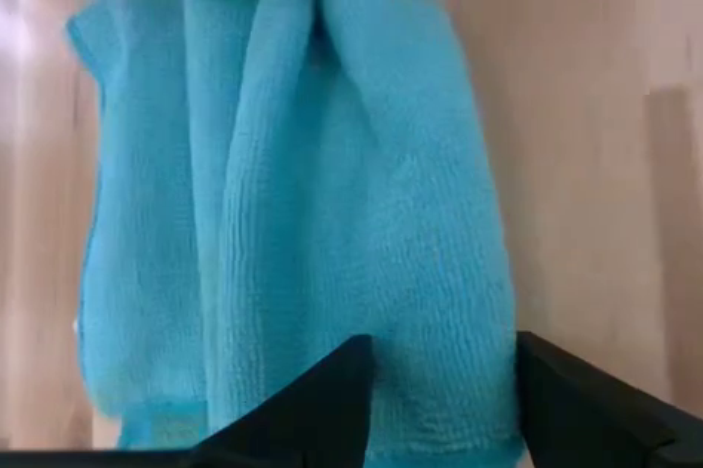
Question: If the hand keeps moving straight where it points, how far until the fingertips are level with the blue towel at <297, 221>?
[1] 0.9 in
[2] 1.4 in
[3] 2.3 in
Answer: [1]

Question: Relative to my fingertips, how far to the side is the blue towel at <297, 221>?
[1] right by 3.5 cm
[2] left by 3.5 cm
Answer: [2]

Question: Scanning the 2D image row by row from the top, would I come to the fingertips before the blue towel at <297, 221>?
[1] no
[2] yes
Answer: [1]

